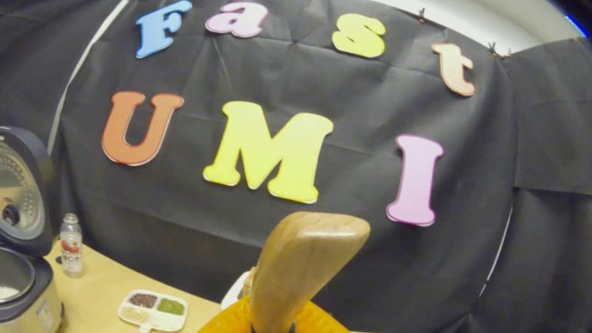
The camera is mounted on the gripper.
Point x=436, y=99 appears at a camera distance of 76.0cm.
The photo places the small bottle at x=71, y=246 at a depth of 39.6cm.
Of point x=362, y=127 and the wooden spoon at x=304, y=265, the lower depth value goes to the wooden spoon at x=304, y=265.
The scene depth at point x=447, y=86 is 76.8cm.
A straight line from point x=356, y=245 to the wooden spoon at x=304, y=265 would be 2.0cm long.
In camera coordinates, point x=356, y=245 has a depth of 8.2cm.
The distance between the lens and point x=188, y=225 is 70.4cm.
